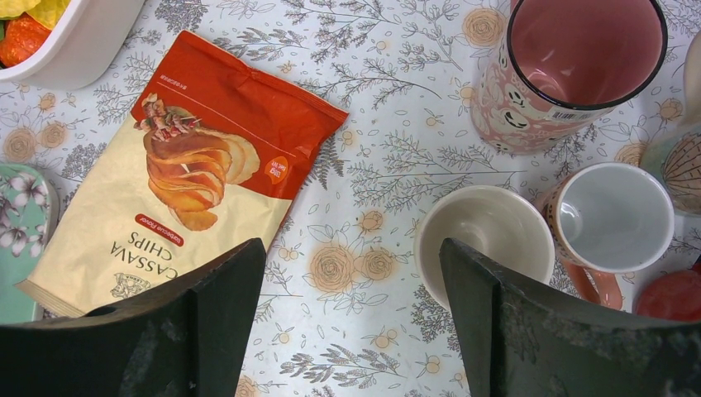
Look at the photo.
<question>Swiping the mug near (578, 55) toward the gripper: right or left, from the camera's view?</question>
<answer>left</answer>
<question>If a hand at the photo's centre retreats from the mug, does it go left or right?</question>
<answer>left</answer>
